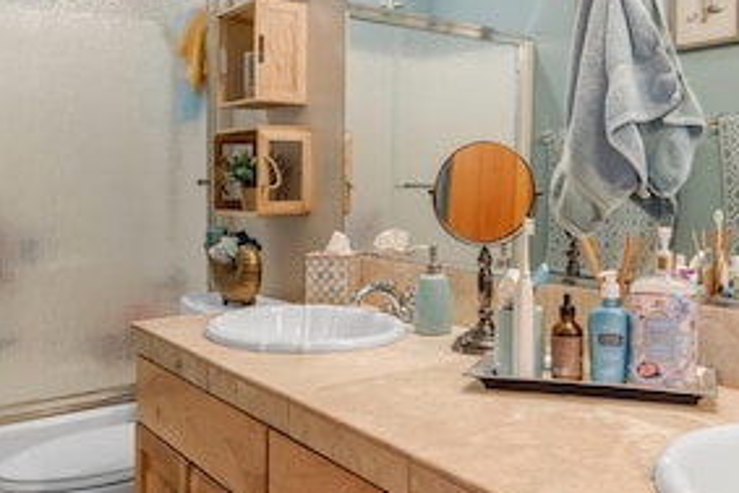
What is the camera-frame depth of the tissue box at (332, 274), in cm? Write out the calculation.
Opposite edges: (303, 274), (360, 274)
Physical span across the line of sight: about 13.8 cm
Apparent span = 360 - 303 = 57 px
Focal length: about 760 px
Distance from the camera = focal length * physical span / apparent span = 760 * 13.8 / 57 = 184.0 cm
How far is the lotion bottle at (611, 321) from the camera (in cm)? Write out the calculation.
Opposite edges: (609, 271), (609, 385)
Physical span across the line of sight: about 16.3 cm
Apparent span = 385 - 271 = 114 px
Distance from the camera = focal length * physical span / apparent span = 760 * 16.3 / 114 = 108.7 cm
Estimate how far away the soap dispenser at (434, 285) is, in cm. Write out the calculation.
Opposite edges: (432, 245), (432, 336)
Physical span across the line of sight: about 18.2 cm
Apparent span = 336 - 245 = 91 px
Distance from the camera = focal length * physical span / apparent span = 760 * 18.2 / 91 = 152.0 cm
